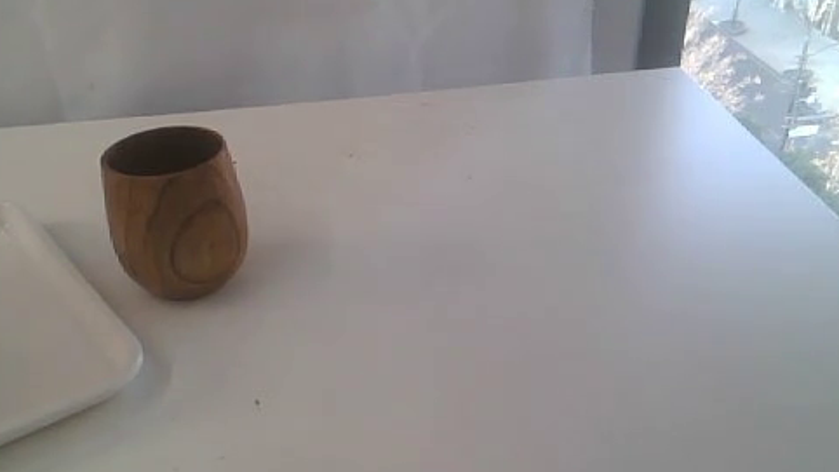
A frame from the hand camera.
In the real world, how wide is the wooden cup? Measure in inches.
About 3.1 in
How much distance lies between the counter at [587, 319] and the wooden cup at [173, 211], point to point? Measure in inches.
About 8.9 in
